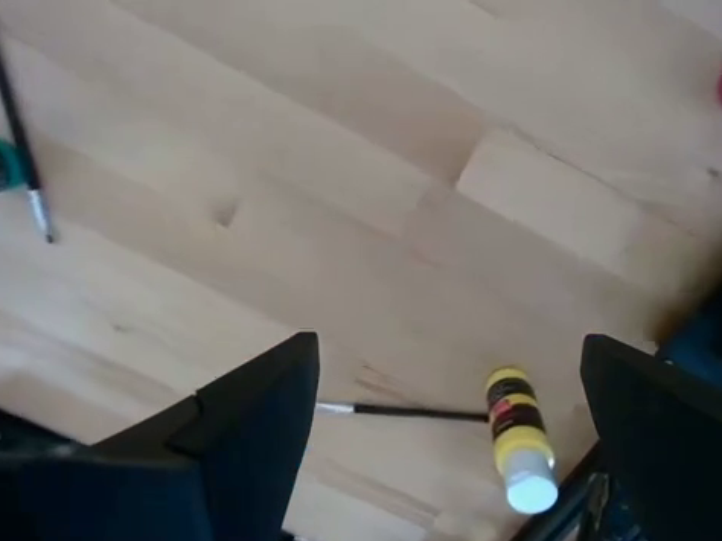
Pushing the yellow pot at [517, 439] from its right side in the image, would it travel toward the edge or the middle of the photo?
[A] the middle [B] the edge
[A] the middle
If this photo were rotated 180 degrees, would the yellow pot at [517, 439] end up right of centre?
[A] yes [B] no
[B] no
